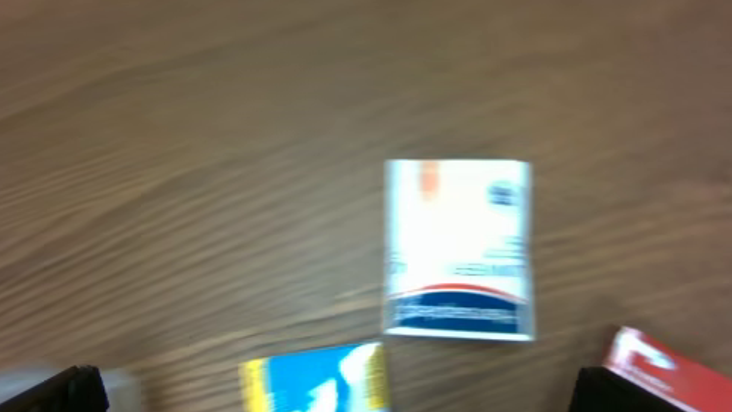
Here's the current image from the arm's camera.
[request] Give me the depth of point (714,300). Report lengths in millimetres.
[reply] 316 mm
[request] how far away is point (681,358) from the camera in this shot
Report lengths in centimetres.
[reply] 28.2 cm
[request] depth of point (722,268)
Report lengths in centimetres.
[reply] 32.0 cm
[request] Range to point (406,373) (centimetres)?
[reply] 31.4 cm
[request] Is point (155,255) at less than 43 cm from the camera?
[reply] yep
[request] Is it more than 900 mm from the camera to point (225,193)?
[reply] nope
